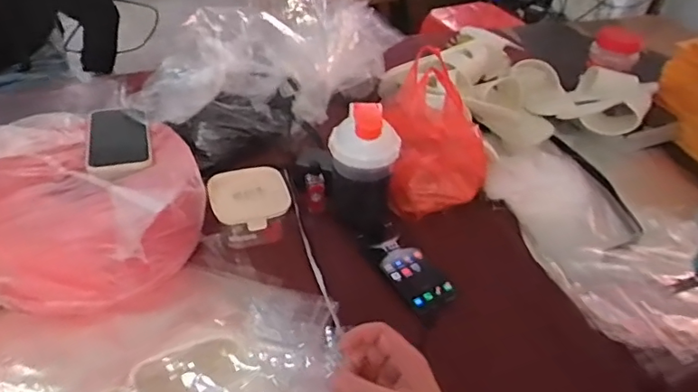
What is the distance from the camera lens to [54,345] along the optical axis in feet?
2.09

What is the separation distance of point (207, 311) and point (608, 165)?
0.85m

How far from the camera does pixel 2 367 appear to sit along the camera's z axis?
60.2 centimetres

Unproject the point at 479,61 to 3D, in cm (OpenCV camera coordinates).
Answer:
(29.6, -30.4, 122.2)

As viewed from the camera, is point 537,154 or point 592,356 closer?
point 592,356

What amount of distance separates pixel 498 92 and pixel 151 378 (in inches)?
41.54

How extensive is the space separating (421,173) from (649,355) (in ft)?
1.34

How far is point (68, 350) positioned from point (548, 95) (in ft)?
3.49

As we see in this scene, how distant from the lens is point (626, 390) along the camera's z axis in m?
0.72

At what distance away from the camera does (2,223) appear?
25.49 inches

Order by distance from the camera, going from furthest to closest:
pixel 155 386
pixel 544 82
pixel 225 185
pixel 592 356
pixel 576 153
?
pixel 544 82 → pixel 576 153 → pixel 225 185 → pixel 592 356 → pixel 155 386

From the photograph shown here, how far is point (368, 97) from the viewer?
1.20 metres

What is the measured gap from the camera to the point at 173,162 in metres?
0.75

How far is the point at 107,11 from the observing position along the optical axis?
4.009 ft

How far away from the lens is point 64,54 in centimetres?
140.6

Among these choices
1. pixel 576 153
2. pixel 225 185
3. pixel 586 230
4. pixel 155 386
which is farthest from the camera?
pixel 576 153

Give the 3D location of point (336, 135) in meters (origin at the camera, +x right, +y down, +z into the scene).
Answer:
(-0.017, -0.086, 0.774)

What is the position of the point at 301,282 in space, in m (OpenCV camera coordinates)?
(-0.066, 0.120, 0.754)

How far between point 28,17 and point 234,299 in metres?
0.91

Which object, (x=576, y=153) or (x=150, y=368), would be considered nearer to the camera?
(x=150, y=368)

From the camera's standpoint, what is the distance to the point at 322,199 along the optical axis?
0.86 m

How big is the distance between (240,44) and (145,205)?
397mm

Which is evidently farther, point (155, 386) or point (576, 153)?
point (576, 153)
